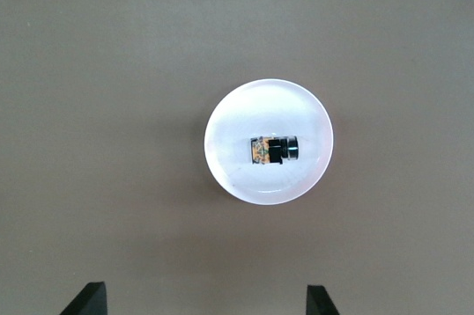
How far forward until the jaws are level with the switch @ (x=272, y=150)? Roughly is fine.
32 centimeters
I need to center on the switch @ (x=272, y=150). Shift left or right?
Right
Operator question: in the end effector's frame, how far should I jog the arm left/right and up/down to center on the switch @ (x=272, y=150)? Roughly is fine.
Right by 7 centimeters / up by 5 centimeters
